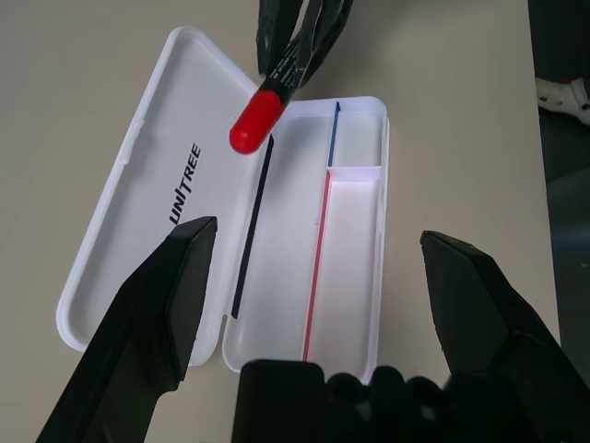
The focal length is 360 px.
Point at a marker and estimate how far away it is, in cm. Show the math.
Pixel: (265, 108)
Opposite edges: (259, 89), (285, 106)
Size in pixels = √((285 − 259)² + (106 − 89)²) = 31 px
Real size ≈ 1.6 cm
Distance = focal length × real size ÷ size in pixels = 360 × 1.6 ÷ 31 = 18.6 cm
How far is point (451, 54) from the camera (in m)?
0.276
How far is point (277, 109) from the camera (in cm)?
18.4
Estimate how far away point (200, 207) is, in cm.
21.7
